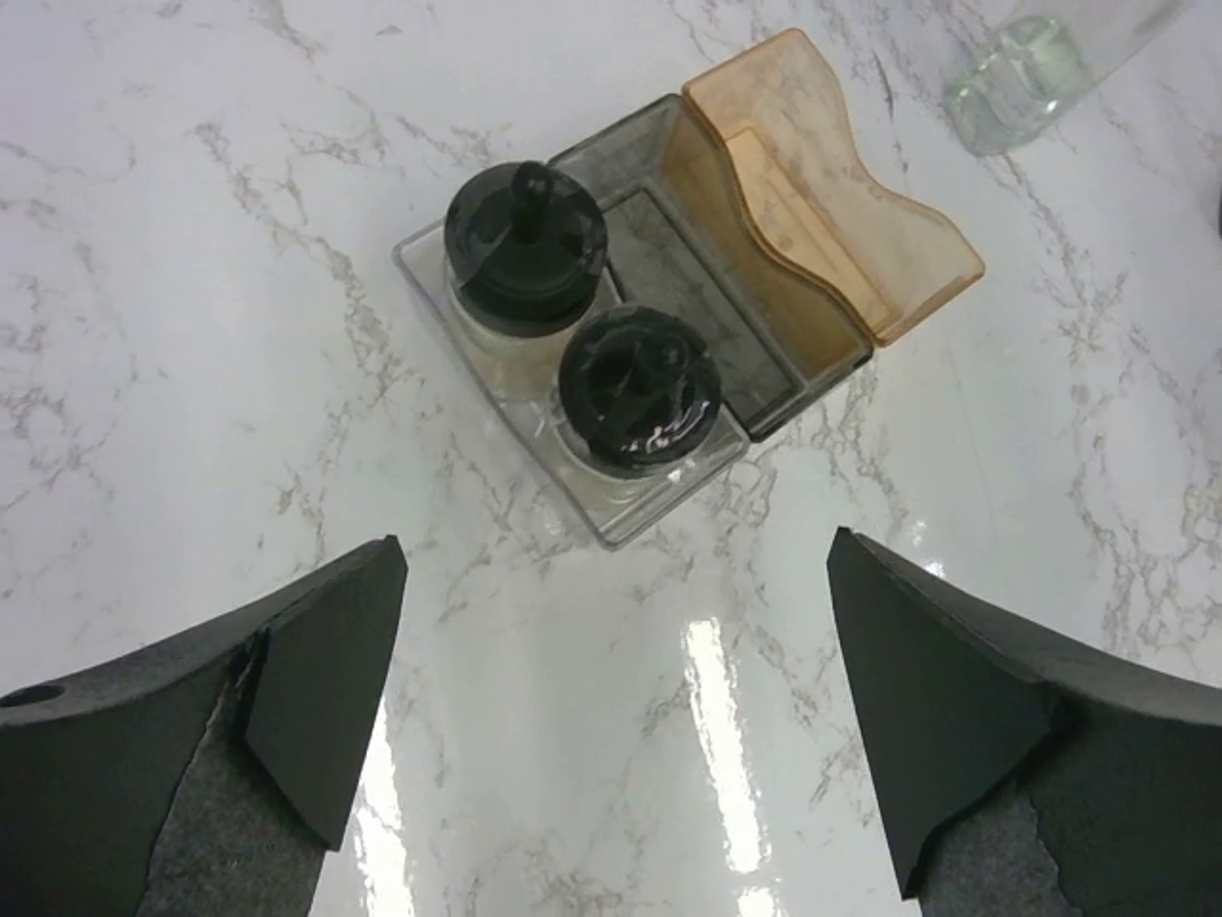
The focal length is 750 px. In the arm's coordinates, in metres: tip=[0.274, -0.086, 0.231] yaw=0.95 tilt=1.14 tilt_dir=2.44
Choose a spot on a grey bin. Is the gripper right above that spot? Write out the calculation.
Grey bin: pixel (716, 270)
Spot straight below the gripper: (534, 613)
Gap right in the image ~ 0.094 m
Gap up in the image ~ 0.187 m
Image right, in the arm's axes = (cos(yaw), sin(yaw)) = (cos(0.95), sin(0.95)) = (0.582, 0.813)
Image up, in the arm's axes = (-sin(yaw), cos(yaw)) = (-0.813, 0.582)
Move = gap right * image right + gap up * image up = 0.094 * (0.582, 0.813) + 0.187 * (-0.813, 0.582) = (-0.097, 0.185) m
New position = tip + move = (0.274, -0.086) + (-0.097, 0.185) = (0.177, 0.099) m
Distance to move = sqrt((-0.097)**2 + 0.185**2) = 0.209 m
Lined up (within 0.02 m)? 0.209 >= 0.02, so no
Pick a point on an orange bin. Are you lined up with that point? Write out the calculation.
Orange bin: pixel (821, 182)
Spot straight below the gripper: (534, 613)
Gap right in the image ~ 0.156 m
Gap up in the image ~ 0.242 m
Image right, in the arm's axes = (cos(yaw), sin(yaw)) = (cos(0.95), sin(0.95)) = (0.582, 0.813)
Image up, in the arm's axes = (-sin(yaw), cos(yaw)) = (-0.813, 0.582)
Move = gap right * image right + gap up * image up = 0.156 * (0.582, 0.813) + 0.242 * (-0.813, 0.582) = (-0.106, 0.268) m
New position = tip + move = (0.274, -0.086) + (-0.106, 0.268) = (0.168, 0.182) m
Distance to move = sqrt((-0.106)**2 + 0.268**2) = 0.288 m
Lined up (within 0.02 m)? 0.288 >= 0.02, so no
